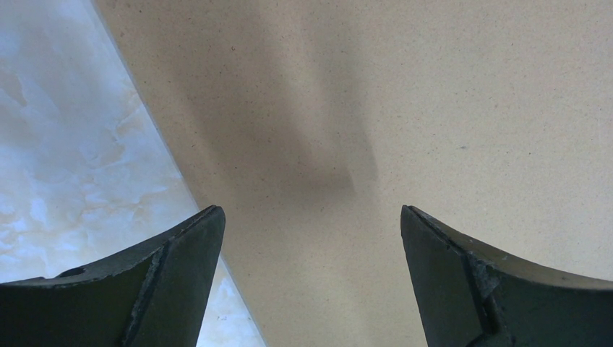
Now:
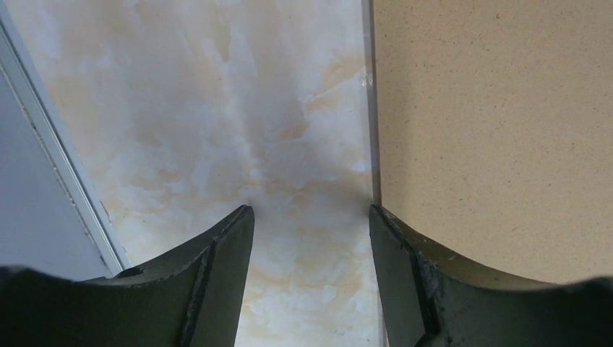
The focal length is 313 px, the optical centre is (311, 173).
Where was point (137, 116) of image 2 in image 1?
out of view
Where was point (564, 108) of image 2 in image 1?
[332, 93]
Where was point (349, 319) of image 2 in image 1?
[224, 304]
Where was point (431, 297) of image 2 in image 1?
on the gripper
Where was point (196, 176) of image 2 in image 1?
[34, 212]
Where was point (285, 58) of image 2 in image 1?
[80, 94]
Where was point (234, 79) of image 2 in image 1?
[38, 120]
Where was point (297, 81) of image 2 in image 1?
[98, 112]
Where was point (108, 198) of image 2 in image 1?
out of view
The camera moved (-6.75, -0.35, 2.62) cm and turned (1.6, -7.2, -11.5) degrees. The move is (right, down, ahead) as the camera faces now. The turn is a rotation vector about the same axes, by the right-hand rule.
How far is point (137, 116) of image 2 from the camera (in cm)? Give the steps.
In image 1: out of view, so can't triangulate
Estimated depth: about 13.8 cm
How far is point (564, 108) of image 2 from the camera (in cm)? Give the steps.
In image 1: (332, 93)
Lens distortion: small
Without the rotation = (332, 93) rotated by (-1.6, 7.2, 11.5) degrees = (387, 111)
Disparity in x = 387 - 564 = -177 px
Pixels from centre = 387 - 311 = 76 px
Depth = (focal length * move right - pixels from centre * move ahead) / disparity = (313 * (-6.75) - 76 * 2.62) / (-177) = (-2112.75 - 199.12) / (-177) = -2311.87 / (-177) = 13.1 cm
